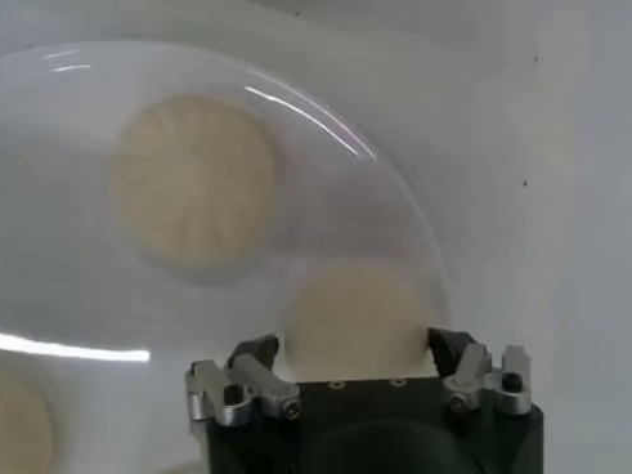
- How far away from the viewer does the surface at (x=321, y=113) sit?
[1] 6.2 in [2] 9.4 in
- 2
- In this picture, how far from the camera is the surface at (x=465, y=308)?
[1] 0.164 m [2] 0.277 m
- 2
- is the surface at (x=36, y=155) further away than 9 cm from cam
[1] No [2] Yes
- 2
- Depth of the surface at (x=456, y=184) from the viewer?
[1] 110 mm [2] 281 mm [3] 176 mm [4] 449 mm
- 2
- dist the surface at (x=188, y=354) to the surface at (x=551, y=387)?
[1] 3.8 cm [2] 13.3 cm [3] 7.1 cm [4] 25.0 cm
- 4
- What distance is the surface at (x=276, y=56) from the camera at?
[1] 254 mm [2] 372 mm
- 1
